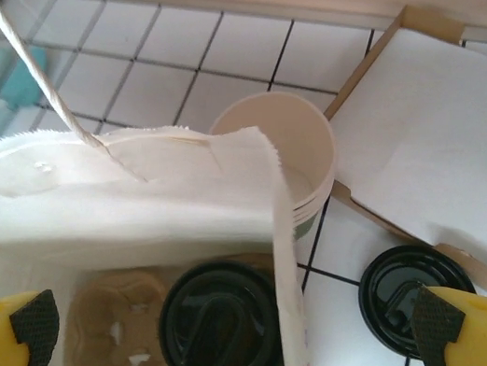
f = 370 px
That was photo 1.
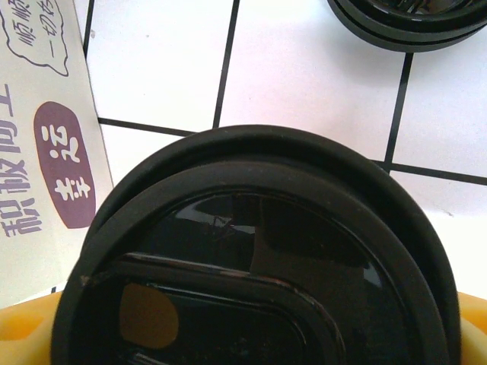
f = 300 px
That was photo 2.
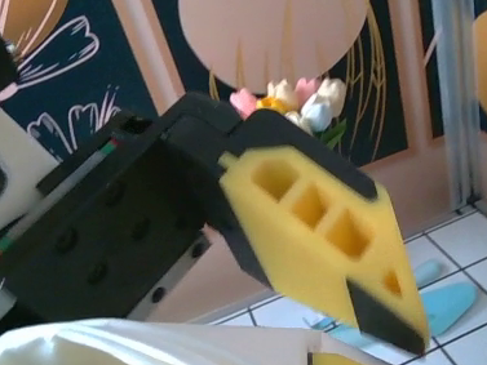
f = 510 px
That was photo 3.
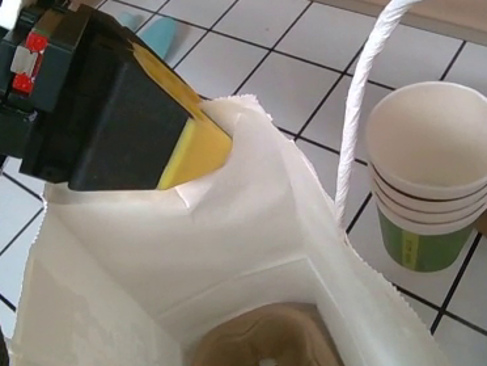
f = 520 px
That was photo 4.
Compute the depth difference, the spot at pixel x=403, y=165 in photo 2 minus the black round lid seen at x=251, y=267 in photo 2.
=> about 10.3 cm
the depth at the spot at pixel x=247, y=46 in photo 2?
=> about 17.6 cm
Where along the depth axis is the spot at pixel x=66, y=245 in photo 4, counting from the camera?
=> about 22.5 cm
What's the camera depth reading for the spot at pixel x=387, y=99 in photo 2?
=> about 16.1 cm
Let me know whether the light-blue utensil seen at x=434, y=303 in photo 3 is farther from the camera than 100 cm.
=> no
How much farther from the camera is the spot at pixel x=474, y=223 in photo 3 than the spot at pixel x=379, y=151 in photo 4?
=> 43.5 cm
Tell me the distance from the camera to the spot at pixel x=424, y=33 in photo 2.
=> about 12.7 cm
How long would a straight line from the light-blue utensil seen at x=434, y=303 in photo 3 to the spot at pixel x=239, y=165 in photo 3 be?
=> about 59.9 cm
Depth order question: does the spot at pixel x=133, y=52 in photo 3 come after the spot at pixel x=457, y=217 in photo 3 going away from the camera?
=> no
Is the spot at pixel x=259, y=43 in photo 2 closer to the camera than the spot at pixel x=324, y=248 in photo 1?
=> yes
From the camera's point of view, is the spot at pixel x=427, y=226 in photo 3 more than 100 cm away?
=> no
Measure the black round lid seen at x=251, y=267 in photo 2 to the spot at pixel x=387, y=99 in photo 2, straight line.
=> about 14.3 cm
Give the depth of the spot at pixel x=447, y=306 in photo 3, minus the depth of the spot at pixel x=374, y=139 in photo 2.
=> 47.4 cm
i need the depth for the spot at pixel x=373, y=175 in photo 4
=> about 34.9 cm
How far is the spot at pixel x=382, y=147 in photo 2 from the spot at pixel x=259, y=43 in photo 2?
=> about 9.1 cm
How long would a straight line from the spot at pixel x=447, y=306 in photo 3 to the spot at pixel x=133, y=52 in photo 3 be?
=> about 51.6 cm
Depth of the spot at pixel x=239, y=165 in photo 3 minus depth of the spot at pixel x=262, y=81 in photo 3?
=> about -57.9 cm
